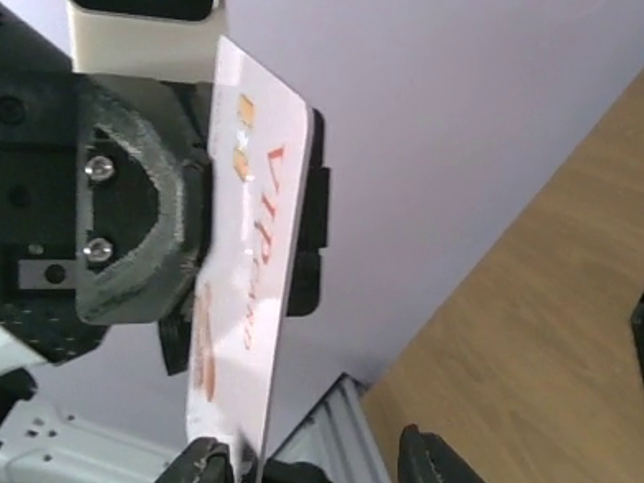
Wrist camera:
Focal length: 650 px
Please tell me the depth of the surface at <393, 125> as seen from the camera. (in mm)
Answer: Approximately 733 mm
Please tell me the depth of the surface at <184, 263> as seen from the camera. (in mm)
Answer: Approximately 122 mm
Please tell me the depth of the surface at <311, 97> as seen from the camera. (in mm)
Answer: Approximately 713 mm
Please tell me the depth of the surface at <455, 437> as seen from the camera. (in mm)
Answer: Approximately 580 mm
